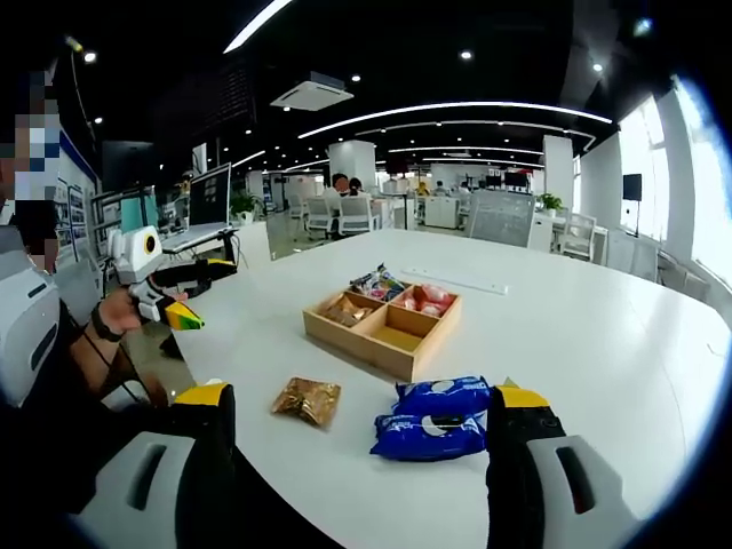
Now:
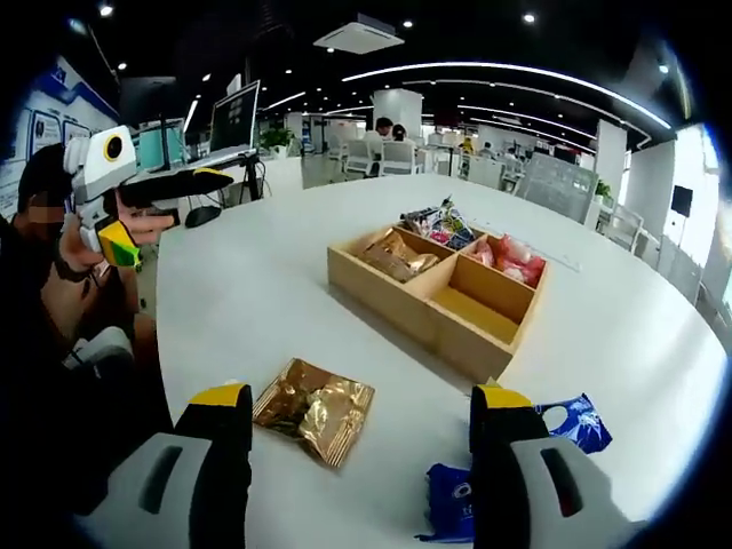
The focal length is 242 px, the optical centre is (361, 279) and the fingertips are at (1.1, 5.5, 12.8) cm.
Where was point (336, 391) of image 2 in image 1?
[319, 389]
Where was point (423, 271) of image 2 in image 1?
[363, 319]
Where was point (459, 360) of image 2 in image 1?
[389, 368]
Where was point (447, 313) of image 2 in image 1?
[376, 341]
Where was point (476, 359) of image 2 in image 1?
[399, 366]
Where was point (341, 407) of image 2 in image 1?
[323, 397]
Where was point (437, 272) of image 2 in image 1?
[372, 318]
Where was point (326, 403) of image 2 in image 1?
[314, 396]
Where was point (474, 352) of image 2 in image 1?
[397, 362]
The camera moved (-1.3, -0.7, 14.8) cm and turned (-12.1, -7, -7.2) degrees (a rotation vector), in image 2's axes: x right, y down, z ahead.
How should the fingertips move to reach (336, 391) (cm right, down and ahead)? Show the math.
In image 1: (319, 389)
Lens distortion: too large to triangulate
Depth by eye ≈ 14.9 cm
Right of the camera ≈ -1.7 cm
Down from the camera ≈ 7.5 cm
Offset = (right, down, depth) - fingertips = (-1.7, 7.5, 14.9) - (1.1, 5.5, 12.8) = (-2.8, 2.0, 2.1) cm
Would the fingertips close on that exact spot? no
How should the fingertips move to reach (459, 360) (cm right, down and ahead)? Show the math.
In image 1: (389, 368)
Lens distortion: too large to triangulate
Depth by eye ≈ 17.1 cm
Right of the camera ≈ 7.7 cm
Down from the camera ≈ 6.4 cm
Offset = (right, down, depth) - fingertips = (7.7, 6.4, 17.1) - (1.1, 5.5, 12.8) = (6.6, 0.9, 4.3) cm
Would the fingertips close on that exact spot? no
